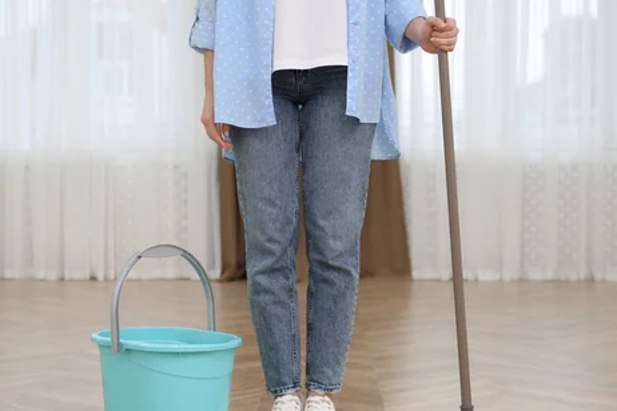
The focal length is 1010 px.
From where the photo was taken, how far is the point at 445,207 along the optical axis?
5.32 m

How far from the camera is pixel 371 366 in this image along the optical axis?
2755mm

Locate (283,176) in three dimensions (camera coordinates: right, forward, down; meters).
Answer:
(-0.05, 1.92, -0.05)

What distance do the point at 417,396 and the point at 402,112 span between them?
318 cm

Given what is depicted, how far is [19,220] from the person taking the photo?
5.52 metres

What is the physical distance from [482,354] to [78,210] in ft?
10.2

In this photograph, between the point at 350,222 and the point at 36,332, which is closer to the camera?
the point at 350,222

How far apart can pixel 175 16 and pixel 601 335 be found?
3.03 meters

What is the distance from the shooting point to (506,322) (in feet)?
12.0

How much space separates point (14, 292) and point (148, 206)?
984 millimetres

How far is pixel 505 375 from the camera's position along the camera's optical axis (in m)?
2.62

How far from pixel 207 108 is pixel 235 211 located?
342 cm

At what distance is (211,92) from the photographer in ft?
6.43

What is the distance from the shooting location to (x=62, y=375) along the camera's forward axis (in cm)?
262

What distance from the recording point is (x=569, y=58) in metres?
5.39

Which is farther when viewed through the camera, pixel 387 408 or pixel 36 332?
pixel 36 332

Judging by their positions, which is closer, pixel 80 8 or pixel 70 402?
pixel 70 402

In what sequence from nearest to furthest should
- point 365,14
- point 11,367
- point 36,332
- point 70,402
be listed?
point 365,14
point 70,402
point 11,367
point 36,332

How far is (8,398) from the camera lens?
7.66 feet

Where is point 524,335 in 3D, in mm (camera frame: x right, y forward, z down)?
(706, 3318, 427)

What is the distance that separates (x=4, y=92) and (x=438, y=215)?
8.00 ft

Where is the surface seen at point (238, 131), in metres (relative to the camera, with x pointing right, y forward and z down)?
(-0.13, 1.93, -0.14)

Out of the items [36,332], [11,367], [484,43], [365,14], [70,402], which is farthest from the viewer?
[484,43]
